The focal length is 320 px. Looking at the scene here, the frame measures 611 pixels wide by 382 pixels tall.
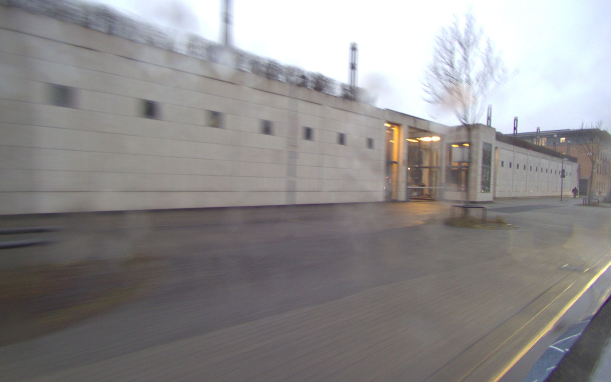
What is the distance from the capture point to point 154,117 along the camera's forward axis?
1099cm

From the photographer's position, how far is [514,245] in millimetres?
7973

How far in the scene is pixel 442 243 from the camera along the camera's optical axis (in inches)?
307

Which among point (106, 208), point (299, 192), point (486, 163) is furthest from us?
point (486, 163)

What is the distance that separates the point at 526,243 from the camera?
8279mm

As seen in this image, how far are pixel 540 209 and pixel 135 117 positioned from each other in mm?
21558

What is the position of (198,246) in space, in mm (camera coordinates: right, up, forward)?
(-4036, -2010, 12112)

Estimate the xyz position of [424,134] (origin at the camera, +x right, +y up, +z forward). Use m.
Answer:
(9.64, 4.46, 26.20)

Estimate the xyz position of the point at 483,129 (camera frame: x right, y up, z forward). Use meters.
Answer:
(12.63, 4.19, 22.97)

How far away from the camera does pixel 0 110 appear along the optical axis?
27.8 ft

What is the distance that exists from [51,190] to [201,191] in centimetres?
448

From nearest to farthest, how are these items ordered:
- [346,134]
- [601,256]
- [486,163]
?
[601,256]
[346,134]
[486,163]

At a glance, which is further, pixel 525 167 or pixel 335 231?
pixel 525 167

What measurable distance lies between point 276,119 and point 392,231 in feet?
24.9

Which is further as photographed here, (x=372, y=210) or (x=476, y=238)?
(x=372, y=210)

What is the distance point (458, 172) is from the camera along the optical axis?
24350 millimetres

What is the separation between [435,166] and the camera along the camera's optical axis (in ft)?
82.8

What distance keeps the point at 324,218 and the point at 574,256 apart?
6.68m

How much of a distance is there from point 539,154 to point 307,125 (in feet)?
125

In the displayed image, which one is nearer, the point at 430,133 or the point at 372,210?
the point at 372,210

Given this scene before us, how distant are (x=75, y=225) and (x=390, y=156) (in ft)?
55.7

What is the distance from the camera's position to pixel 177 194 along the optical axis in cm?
1159

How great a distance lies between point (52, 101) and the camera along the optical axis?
30.1 ft
